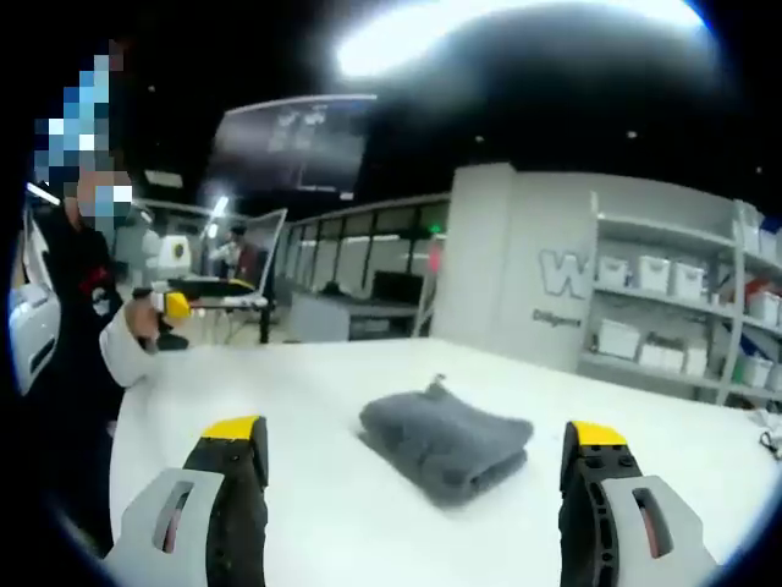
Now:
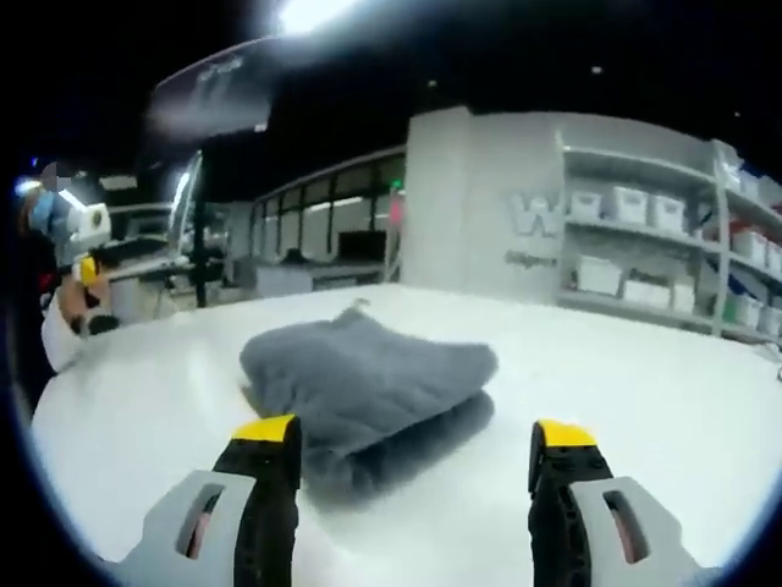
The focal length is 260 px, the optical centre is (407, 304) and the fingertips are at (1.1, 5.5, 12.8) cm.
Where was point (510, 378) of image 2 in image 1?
[540, 439]
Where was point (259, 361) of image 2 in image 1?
[387, 423]
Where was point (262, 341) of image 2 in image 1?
[381, 406]
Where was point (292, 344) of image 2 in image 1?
[413, 412]
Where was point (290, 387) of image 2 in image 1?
[423, 443]
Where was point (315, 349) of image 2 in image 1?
[434, 420]
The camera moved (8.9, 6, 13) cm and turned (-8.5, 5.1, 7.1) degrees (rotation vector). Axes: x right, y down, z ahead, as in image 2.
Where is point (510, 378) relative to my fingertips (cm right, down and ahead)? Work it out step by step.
In image 1: (540, 439)
Lens distortion: too large to triangulate
Depth ≈ 28.9 cm
Right of the camera ≈ 12.4 cm
Down from the camera ≈ 8.9 cm
From the fingertips = (right, down, depth) − fingertips = (12.4, 8.9, 28.9) − (1.1, 5.5, 12.8) = (11.3, 3.4, 16.1) cm
Would closing now pinch that exact spot? no
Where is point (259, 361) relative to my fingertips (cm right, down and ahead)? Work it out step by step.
In image 1: (387, 423)
Lens distortion: too large to triangulate
Depth ≈ 18.7 cm
Right of the camera ≈ -12.3 cm
Down from the camera ≈ 4.7 cm
From the fingertips = (right, down, depth) − fingertips = (-12.3, 4.7, 18.7) − (1.1, 5.5, 12.8) = (-13.4, -0.8, 5.9) cm
Would closing now pinch that exact spot? no
